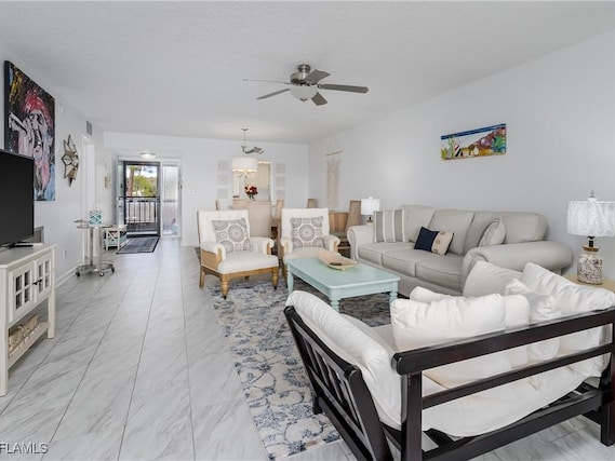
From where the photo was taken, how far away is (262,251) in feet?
14.8

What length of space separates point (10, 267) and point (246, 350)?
153 centimetres

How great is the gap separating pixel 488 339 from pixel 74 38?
12.1 ft

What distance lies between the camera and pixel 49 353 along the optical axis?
103 inches

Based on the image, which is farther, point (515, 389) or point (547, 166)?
point (547, 166)

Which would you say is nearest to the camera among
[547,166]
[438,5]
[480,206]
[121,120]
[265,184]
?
[438,5]

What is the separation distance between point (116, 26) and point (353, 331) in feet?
9.69

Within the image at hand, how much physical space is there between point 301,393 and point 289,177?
7392mm

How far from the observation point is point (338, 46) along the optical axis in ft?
10.1

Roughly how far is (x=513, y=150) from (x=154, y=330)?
3.92m

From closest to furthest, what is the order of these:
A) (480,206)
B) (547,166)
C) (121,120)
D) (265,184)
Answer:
(547,166) < (480,206) < (121,120) < (265,184)

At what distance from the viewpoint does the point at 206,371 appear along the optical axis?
7.74 feet

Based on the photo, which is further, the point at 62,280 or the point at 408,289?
the point at 62,280

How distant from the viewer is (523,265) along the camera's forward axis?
286cm

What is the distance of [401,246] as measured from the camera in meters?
4.38

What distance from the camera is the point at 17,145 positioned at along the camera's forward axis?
10.8 feet

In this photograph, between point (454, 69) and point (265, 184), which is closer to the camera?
point (454, 69)

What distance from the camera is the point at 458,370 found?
1.26 m

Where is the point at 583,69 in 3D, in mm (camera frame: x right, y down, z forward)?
(2400, -1401, 3032)

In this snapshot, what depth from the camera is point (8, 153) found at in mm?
2486

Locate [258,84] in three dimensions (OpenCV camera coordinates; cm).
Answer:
(-56, -170, 419)

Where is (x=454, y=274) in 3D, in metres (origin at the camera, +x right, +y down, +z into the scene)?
(1.31, 0.39, 3.13)

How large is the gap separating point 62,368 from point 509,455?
2641 mm
